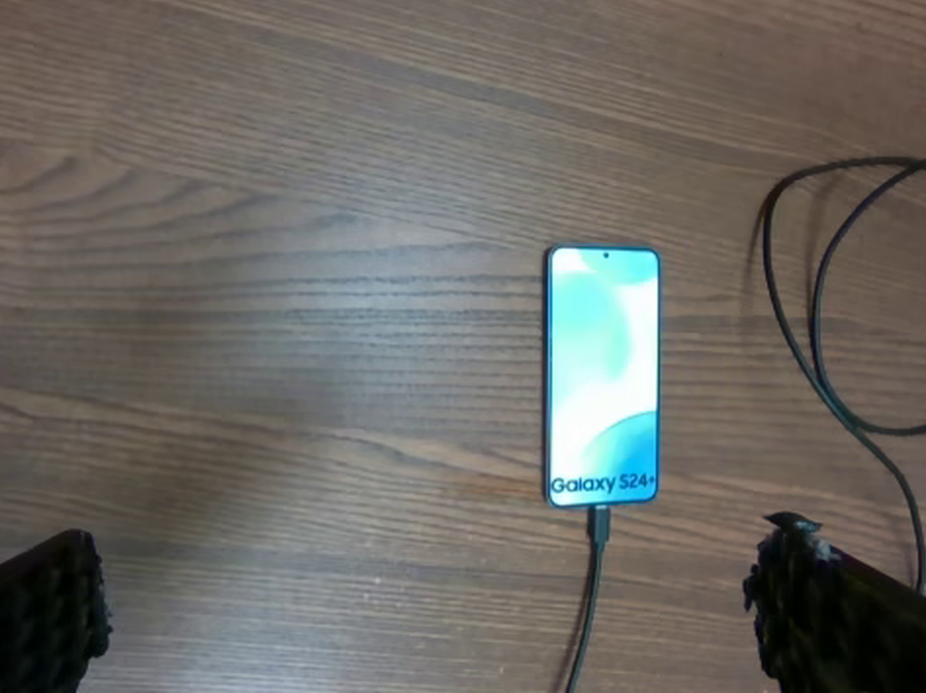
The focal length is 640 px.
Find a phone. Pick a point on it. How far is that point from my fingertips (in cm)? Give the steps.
Where the fingertips would meet: pixel (404, 567), depth: about 9.5 cm
Phone: pixel (601, 280), depth: about 38.7 cm
Ahead = object depth - fingertip depth = 38.7 - 9.5 = 29.2 cm
Right of the fingertips: about 11.7 cm
Down from the fingertips: about -7.1 cm
Distance = sqrt(ahead^2 + right^2 + down^2) = sqrt(29.2^2 + 11.7^2 + (-7.1)^2) = 32.2 cm
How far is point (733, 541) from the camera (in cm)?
42.2
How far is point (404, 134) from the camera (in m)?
0.366
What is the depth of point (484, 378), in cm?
37.9
